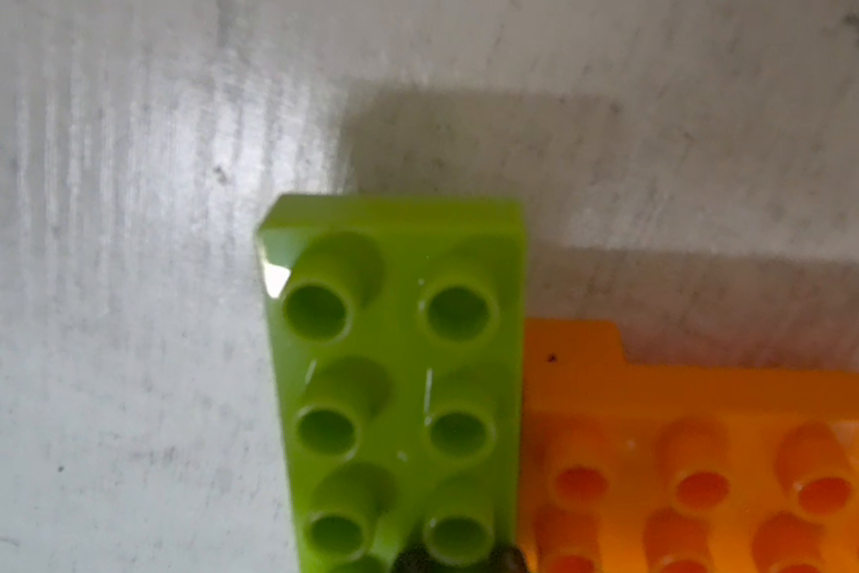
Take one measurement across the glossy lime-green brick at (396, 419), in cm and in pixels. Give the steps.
True size ≈ 2.9 cm
Edge pixels: (282, 419), (518, 419)
Apparent size = 518 − 282 = 236 px
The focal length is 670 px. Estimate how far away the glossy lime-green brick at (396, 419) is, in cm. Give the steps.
Depth = focal length × true size ÷ apparent size = 670 × 2.9 ÷ 236 = 8.2 cm
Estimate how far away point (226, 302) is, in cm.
11.0
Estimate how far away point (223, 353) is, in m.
0.114
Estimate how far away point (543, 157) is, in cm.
10.0
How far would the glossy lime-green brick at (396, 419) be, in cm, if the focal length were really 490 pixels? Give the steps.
Depth = focal length × true size ÷ apparent size = 490 × 2.9 ÷ 236 = 6.0 cm
